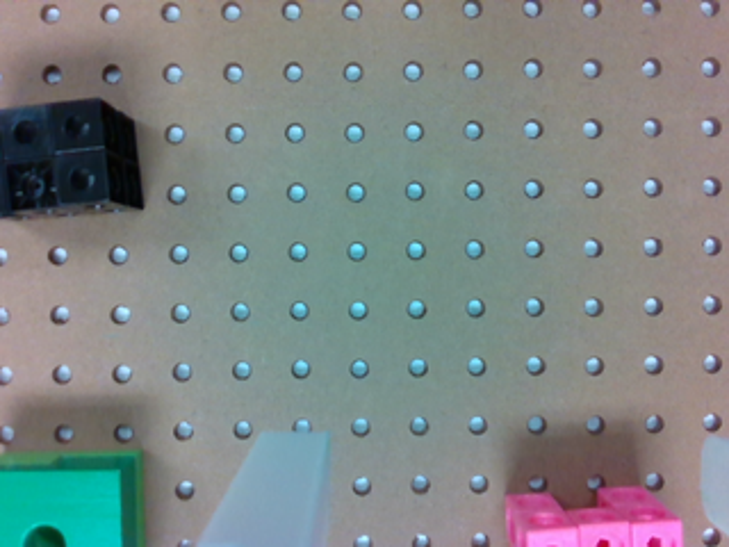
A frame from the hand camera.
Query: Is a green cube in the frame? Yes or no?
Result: Yes
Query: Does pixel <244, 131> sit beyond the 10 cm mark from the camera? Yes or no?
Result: Yes
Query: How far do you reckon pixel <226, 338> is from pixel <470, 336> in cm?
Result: 10.5 cm
